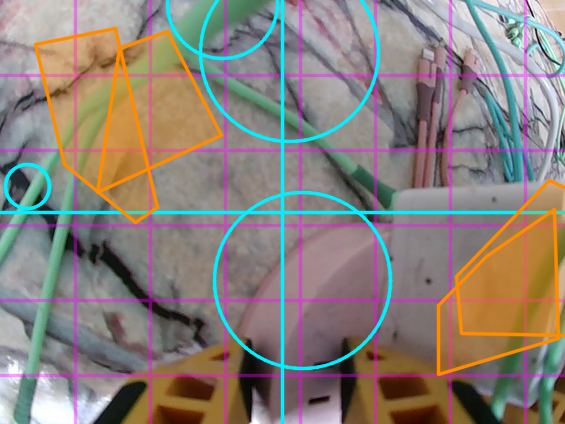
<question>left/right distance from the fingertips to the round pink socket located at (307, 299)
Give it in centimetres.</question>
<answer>Around 0.7 cm to the right.</answer>
